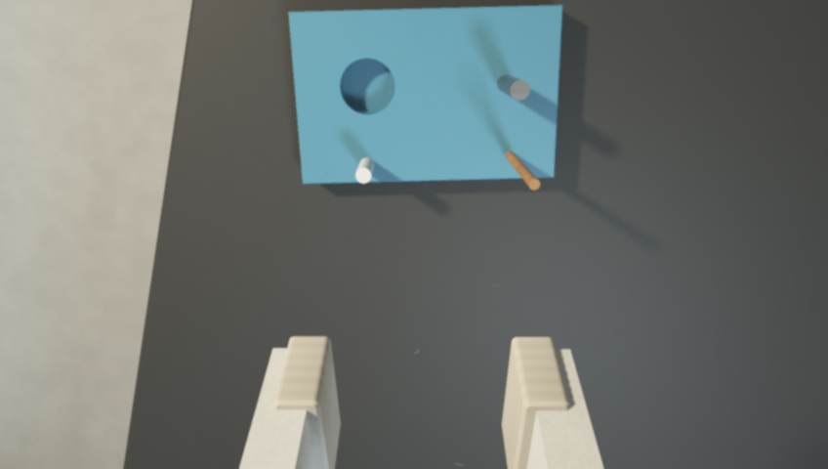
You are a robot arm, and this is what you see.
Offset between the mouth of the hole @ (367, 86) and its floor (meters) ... 0.012
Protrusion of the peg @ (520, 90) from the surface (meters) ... 0.038
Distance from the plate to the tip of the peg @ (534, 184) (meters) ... 0.059
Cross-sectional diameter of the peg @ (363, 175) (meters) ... 0.007
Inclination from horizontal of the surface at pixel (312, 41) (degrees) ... 0
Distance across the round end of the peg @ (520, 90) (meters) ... 0.008
